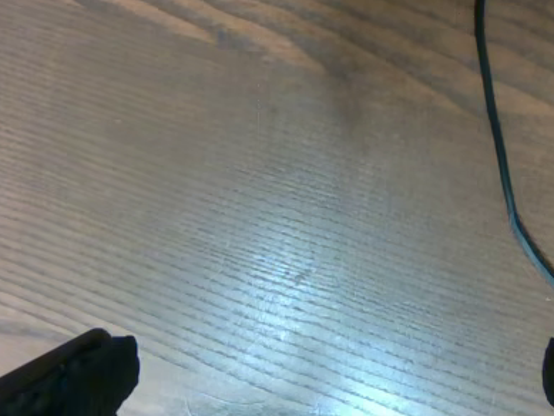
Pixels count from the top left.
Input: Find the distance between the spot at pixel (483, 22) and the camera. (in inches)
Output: The camera is 8.6 in from the spot at pixel (483, 22).
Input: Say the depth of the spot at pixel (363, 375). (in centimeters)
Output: 25.8 cm or so.
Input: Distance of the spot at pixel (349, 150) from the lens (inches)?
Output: Depth: 9.5 in.
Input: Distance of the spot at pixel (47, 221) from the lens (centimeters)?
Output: 28.2 cm.
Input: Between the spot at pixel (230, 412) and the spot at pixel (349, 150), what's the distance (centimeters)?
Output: About 16.6 cm, straight-line.
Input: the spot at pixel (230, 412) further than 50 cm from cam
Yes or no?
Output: No
